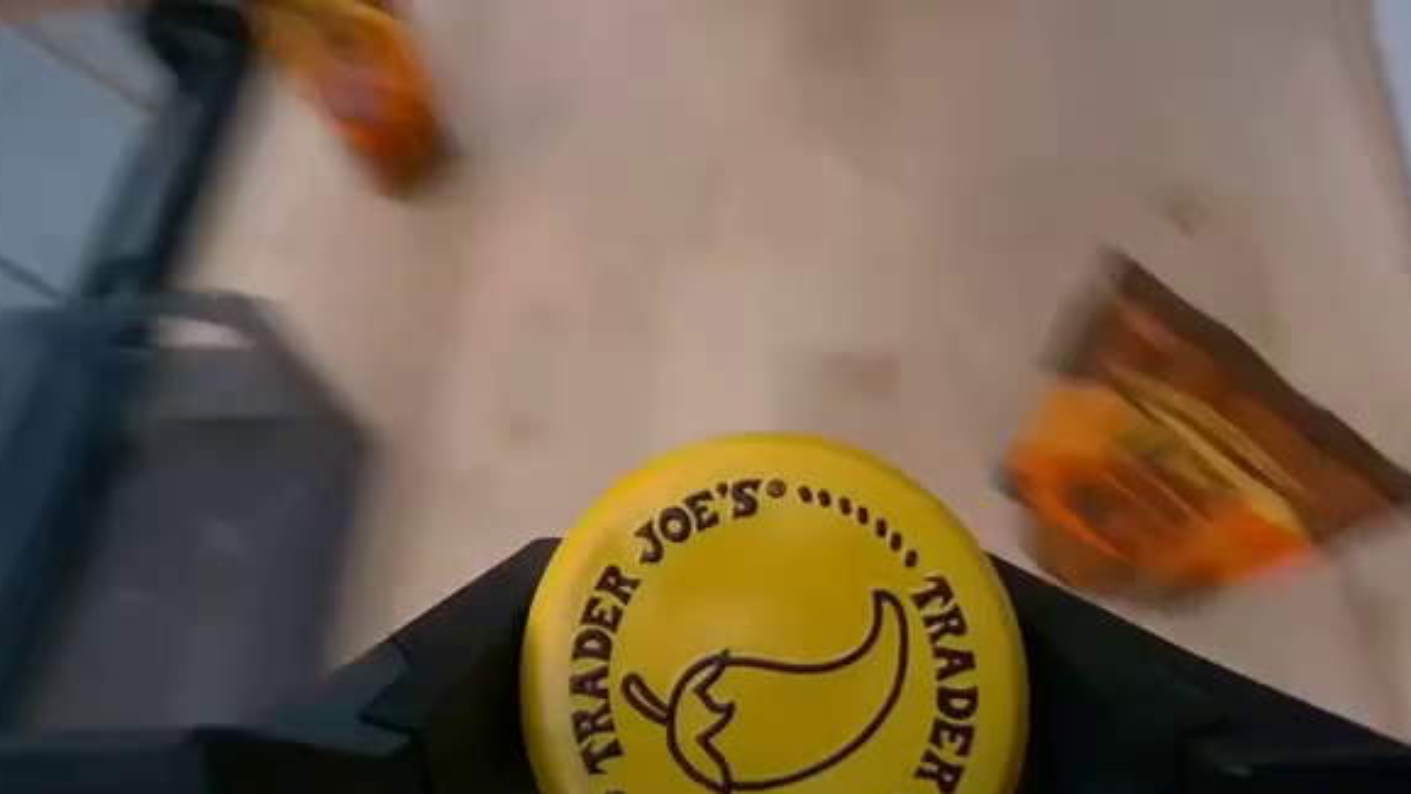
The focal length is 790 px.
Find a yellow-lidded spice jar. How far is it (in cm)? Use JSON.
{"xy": [777, 660], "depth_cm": 7.2}
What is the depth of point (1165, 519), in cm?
21.9
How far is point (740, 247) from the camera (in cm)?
34.6
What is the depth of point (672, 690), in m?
0.07
